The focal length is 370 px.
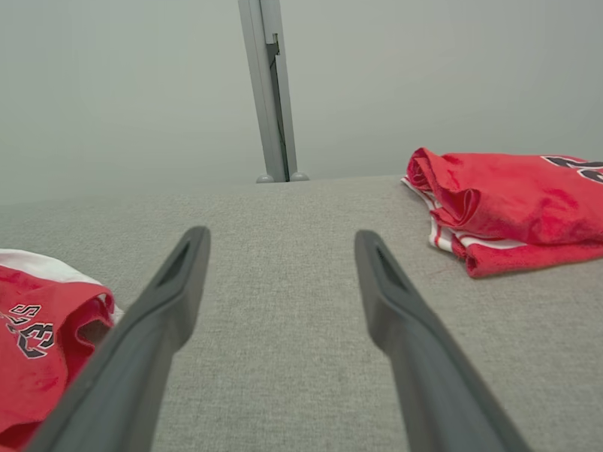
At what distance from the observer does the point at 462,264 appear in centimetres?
27.9

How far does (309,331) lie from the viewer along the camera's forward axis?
0.773 feet

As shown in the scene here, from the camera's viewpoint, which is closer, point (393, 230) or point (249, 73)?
point (393, 230)

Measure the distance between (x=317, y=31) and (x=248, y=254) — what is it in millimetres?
457

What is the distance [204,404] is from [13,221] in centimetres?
39.3

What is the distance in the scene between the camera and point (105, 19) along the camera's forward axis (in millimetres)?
615

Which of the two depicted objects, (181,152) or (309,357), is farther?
(181,152)

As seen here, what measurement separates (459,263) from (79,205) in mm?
446

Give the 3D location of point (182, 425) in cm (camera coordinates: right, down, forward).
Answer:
(-6.3, 10.5, 19.3)

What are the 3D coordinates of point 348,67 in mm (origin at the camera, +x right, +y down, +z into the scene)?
(80, -272, 630)

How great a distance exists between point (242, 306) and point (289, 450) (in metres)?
0.101

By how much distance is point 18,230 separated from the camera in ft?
1.324

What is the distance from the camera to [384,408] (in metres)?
0.192

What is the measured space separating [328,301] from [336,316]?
0.015 metres

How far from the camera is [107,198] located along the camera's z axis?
18.43 inches

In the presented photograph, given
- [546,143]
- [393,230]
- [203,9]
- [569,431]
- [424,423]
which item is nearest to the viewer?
[424,423]

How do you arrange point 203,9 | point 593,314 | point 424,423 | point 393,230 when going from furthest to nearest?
point 203,9, point 393,230, point 593,314, point 424,423

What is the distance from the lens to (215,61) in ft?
2.100

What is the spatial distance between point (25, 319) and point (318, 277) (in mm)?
199

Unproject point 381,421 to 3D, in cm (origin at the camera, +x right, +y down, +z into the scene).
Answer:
(4.0, 9.7, 18.7)

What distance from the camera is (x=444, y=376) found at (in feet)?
0.223

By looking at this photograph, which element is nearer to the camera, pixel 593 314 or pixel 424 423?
pixel 424 423

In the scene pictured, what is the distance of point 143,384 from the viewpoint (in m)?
0.064
